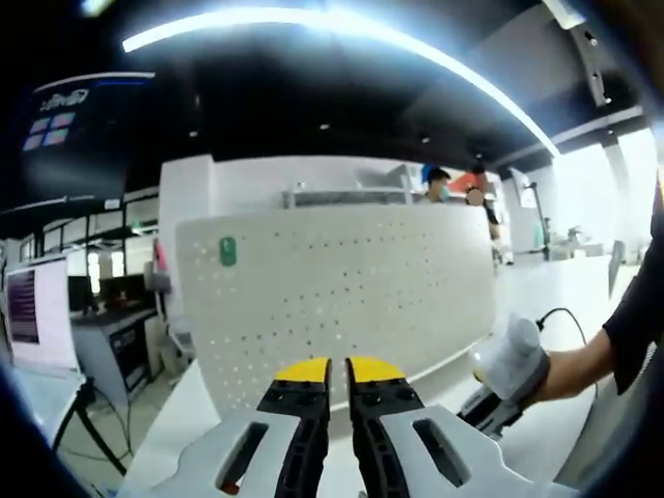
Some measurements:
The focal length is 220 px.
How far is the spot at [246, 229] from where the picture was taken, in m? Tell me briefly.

Depth: 0.32 metres.

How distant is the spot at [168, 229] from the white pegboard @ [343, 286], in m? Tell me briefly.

Approximately 2.68 metres.

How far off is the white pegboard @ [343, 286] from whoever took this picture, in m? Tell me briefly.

About 0.36 metres from the camera.

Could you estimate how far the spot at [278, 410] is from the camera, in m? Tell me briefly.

About 0.06 metres from the camera.

